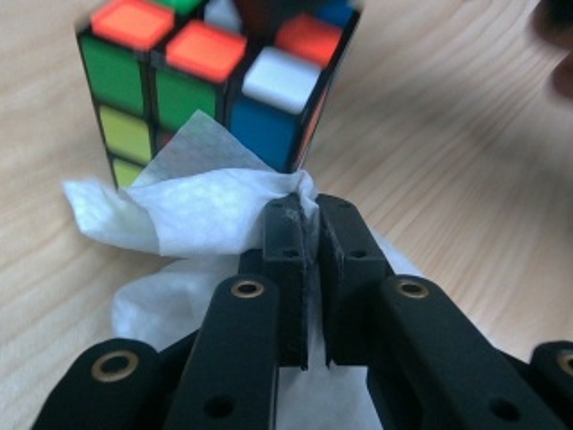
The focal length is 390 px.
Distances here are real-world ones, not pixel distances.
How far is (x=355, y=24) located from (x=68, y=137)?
10.4 centimetres

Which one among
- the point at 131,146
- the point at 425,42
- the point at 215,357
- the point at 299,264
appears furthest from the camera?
the point at 425,42

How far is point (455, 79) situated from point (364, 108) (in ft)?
0.211

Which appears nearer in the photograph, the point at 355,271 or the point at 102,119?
the point at 355,271

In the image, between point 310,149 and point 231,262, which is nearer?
point 231,262

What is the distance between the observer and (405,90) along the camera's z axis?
0.191m

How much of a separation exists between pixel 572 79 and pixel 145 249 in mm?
143

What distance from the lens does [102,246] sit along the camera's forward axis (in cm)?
11.5

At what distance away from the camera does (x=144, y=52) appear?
8.5cm

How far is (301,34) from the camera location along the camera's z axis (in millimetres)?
98

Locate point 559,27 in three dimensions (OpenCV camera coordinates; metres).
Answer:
(0.078, -0.054, 0.114)

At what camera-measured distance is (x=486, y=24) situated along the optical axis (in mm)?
247

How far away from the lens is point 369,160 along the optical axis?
6.27 inches

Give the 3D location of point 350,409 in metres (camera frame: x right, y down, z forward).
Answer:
(0.014, 0.042, 0.084)

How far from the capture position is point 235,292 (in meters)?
0.069

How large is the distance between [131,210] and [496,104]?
0.185 m

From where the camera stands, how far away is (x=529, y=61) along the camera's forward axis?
9.10 inches
